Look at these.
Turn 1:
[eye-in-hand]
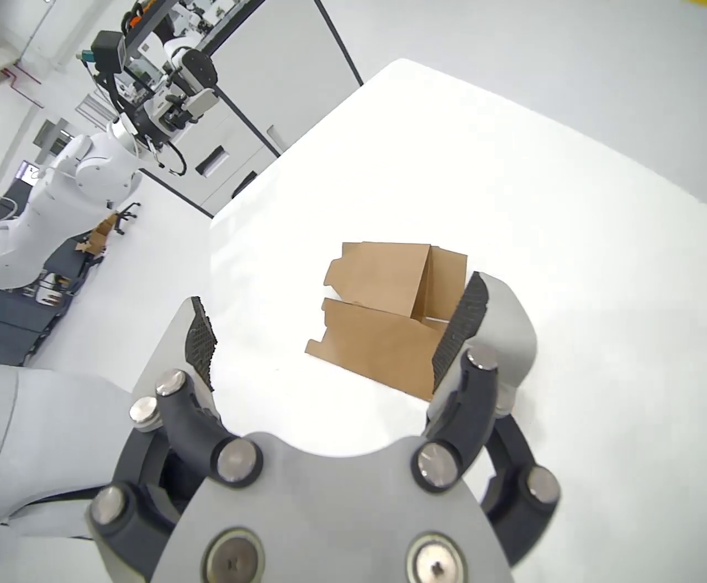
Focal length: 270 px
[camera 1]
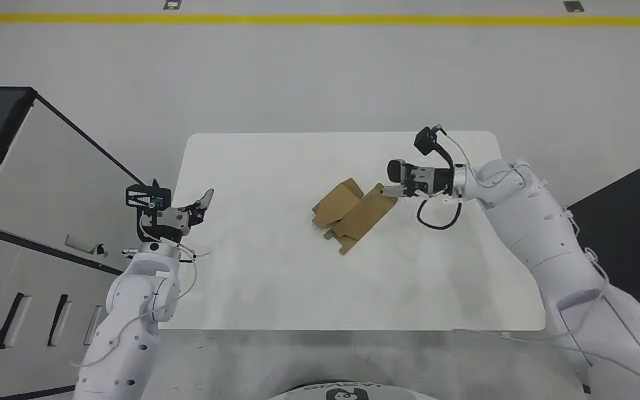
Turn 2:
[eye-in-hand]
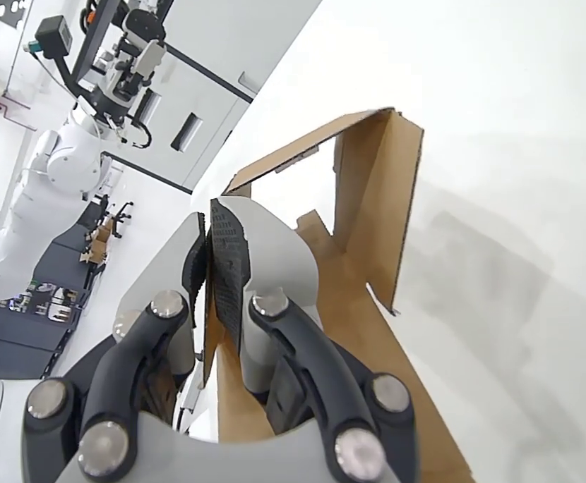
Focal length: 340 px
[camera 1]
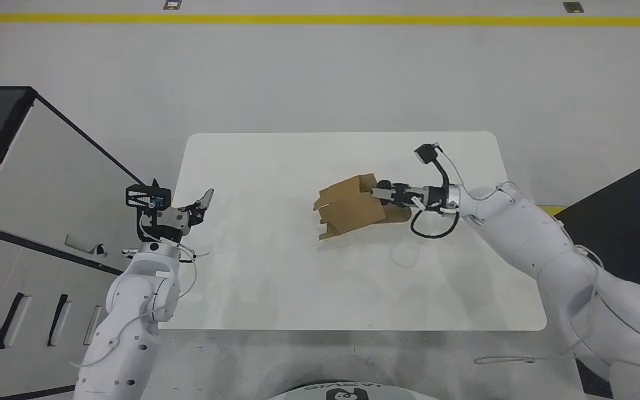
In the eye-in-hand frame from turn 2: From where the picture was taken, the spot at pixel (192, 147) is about 39.9 inches away.
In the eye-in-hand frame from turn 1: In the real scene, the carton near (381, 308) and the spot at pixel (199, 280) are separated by 83.0 inches, point to point.
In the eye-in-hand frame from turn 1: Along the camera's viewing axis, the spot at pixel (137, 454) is 2.8 inches out.
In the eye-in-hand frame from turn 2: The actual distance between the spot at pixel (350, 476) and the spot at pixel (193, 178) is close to 44.1 inches.
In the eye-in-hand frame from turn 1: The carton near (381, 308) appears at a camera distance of 10.4 inches.
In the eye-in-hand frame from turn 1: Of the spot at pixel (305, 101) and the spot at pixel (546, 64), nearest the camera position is the spot at pixel (305, 101).
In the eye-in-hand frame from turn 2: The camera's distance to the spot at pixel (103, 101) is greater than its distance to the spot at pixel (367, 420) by 14.1 inches.
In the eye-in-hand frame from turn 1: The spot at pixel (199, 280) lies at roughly 80.1 inches from the camera.
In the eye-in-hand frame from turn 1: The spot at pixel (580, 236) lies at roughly 9.0 inches from the camera.
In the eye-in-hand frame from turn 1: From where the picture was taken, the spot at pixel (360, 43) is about 92.4 inches away.
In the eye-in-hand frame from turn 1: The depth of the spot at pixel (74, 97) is 172.0 inches.
